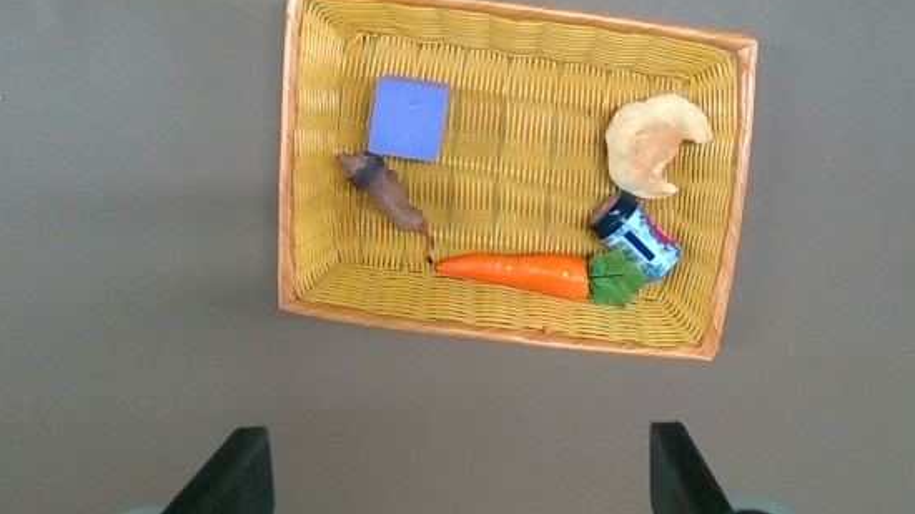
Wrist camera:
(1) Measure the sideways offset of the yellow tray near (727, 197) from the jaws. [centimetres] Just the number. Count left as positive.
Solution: -20.6
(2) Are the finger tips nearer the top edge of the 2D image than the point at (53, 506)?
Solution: yes
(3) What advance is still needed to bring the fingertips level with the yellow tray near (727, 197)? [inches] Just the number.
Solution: 15.6
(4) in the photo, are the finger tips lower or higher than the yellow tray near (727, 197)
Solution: lower
